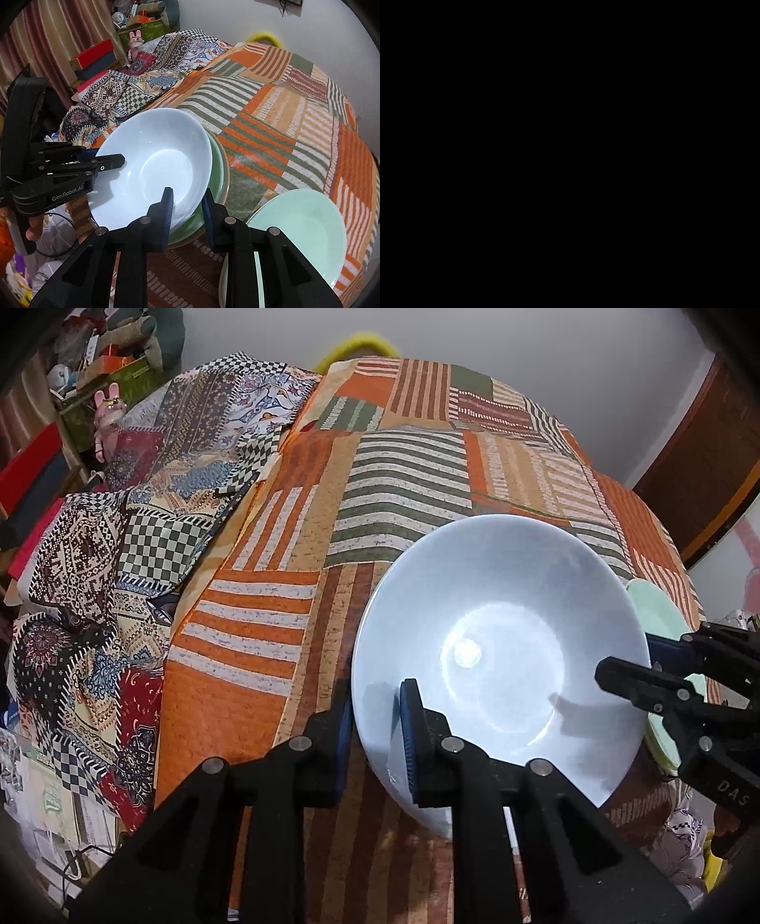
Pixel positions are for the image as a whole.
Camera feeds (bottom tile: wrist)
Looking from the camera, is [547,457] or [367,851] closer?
[367,851]

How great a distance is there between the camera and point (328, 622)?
0.618 ft

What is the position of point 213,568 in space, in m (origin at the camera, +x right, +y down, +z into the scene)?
(-0.179, -0.049, 0.273)

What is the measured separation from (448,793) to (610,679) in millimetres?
98

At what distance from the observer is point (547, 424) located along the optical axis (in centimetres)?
52.7

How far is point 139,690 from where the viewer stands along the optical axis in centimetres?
20.4

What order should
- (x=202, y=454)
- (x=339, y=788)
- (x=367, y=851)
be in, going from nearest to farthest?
(x=339, y=788) < (x=367, y=851) < (x=202, y=454)

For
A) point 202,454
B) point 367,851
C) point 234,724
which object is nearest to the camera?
point 367,851

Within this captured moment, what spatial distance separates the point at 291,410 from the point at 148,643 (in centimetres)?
52.2

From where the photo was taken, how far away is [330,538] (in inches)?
8.97

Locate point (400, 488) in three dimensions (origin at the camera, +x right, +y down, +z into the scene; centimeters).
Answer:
(1.8, -11.3, 24.3)

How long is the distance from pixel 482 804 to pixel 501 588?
119 mm

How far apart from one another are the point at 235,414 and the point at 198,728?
26.67 inches

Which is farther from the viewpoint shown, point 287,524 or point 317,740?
point 287,524

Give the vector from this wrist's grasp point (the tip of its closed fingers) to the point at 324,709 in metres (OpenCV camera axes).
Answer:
(-0.033, 0.020, 0.030)

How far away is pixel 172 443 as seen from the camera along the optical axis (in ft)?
1.484

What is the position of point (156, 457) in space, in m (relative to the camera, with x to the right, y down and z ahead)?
(-0.501, -0.350, 0.432)

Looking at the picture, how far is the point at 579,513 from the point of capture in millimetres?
273

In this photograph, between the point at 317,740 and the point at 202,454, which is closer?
the point at 317,740

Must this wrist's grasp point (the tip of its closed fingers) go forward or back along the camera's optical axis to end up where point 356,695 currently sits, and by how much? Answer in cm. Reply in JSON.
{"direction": "back", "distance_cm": 3.2}

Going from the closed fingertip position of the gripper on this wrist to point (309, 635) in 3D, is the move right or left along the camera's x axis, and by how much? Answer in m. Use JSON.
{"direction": "left", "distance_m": 0.048}

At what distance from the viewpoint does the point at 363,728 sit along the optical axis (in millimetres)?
94

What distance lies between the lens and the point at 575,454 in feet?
1.510

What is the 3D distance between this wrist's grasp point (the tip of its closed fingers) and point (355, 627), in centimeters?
5.8

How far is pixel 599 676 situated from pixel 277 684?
0.600 feet

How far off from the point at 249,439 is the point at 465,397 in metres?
0.475

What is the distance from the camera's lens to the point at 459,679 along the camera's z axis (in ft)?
0.475
